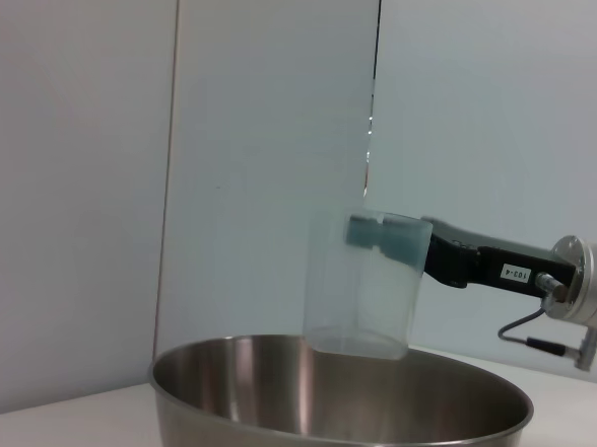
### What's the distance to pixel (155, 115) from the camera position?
Approximately 24.5 inches.

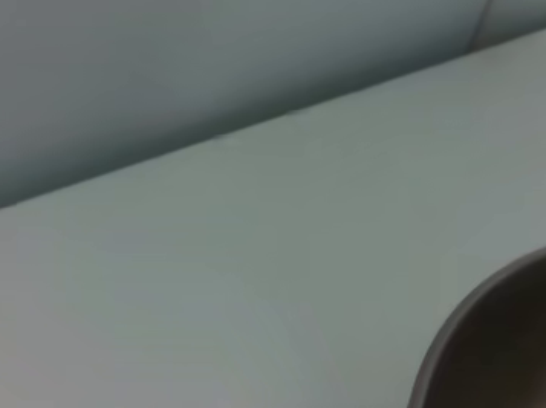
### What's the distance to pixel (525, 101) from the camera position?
Approximately 18.6 inches.

